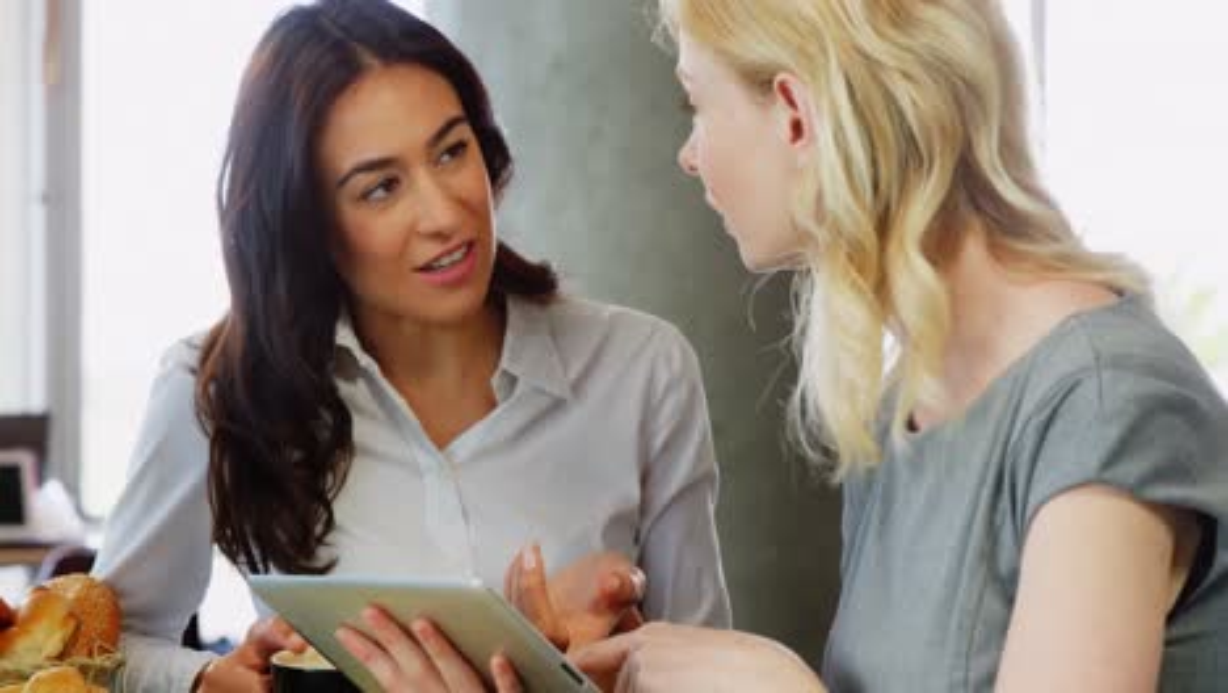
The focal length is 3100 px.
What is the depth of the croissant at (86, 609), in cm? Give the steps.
Edge pixels: (82, 574), (82, 658)
Real size ≈ 5.2 cm
Size in the image = 658 - 574 = 84 px
Depth = focal length × real size / size in the image = 3100 × 5.2 / 84 = 191.9 cm
